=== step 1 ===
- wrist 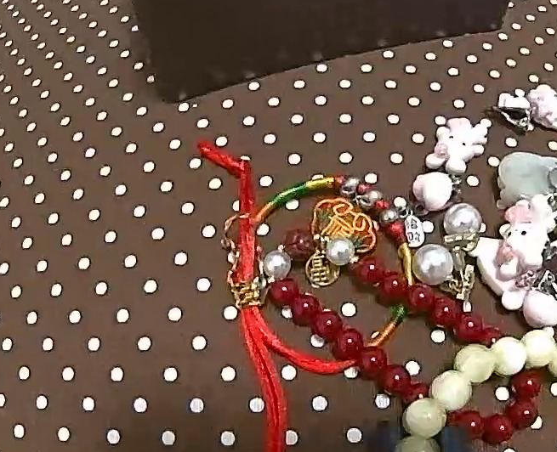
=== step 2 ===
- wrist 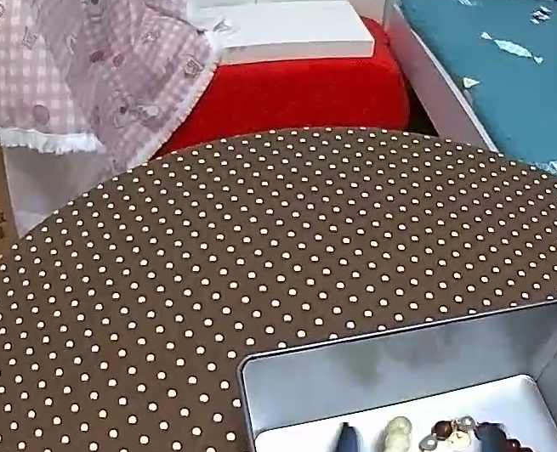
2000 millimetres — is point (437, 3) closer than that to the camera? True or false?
True.
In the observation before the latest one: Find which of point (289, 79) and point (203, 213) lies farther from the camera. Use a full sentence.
Between point (289, 79) and point (203, 213), the greater distance from the camera belongs to point (289, 79).
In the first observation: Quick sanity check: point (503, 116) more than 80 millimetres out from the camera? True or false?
True.
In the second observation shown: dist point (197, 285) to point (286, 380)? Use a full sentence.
The Euclidean distance from point (197, 285) to point (286, 380) measures 111 millimetres.
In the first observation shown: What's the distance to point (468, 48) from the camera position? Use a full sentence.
The camera sees point (468, 48) at a depth of 187 millimetres.
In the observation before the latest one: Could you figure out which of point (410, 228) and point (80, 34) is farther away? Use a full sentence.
Depth comparison of point (410, 228) and point (80, 34): the farther is point (80, 34).
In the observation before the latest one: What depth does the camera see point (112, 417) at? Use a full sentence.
The z-distance from the camera to point (112, 417) is 128 millimetres.
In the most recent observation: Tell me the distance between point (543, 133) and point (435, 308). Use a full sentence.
Between point (543, 133) and point (435, 308), the distance is 774 millimetres.
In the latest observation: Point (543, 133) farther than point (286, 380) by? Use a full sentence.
Point (543, 133) is more remote from the camera than point (286, 380) by 699 millimetres.
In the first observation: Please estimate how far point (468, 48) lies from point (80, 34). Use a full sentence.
The straight-line distance between point (468, 48) and point (80, 34) is 166 millimetres.
